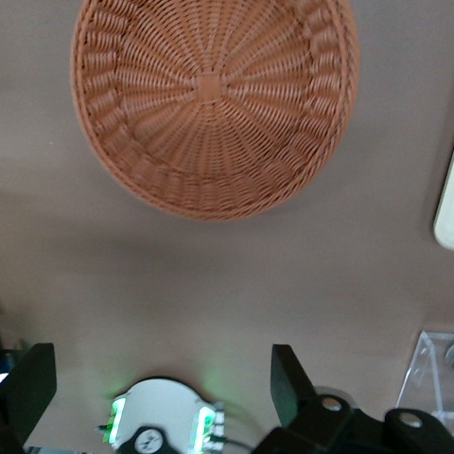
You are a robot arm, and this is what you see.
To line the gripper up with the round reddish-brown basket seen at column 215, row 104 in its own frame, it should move 4 cm right and 15 cm up.
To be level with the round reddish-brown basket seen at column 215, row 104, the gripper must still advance 29 cm.
